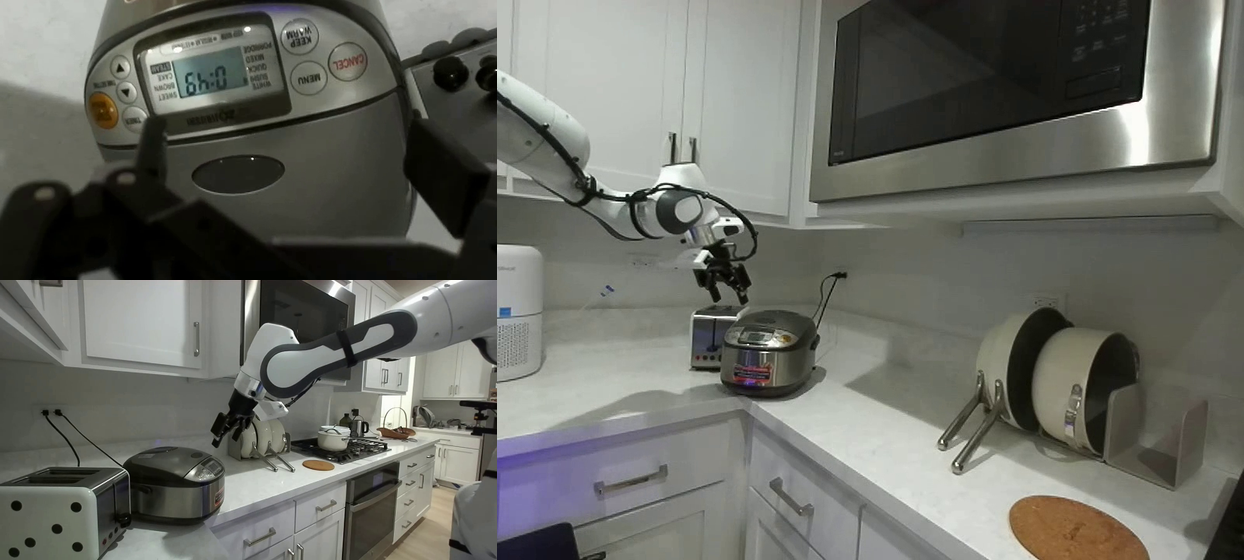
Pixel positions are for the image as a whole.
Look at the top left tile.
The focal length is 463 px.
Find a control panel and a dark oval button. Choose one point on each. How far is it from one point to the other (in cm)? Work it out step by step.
Control panel: pixel (232, 70), depth ≈ 26.7 cm
Dark oval button: pixel (238, 173), depth ≈ 28.8 cm
Difference in the image plane ≈ 6.4 cm
Depth difference = 28.8 − 26.7 = 2.1 cm
Straight-line distance = √(difference in the image plane² + depth difference²) = √(6.4² + 2.1²) = 6.7 cm
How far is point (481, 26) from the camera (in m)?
0.448
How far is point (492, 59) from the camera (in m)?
0.406
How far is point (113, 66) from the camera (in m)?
0.280
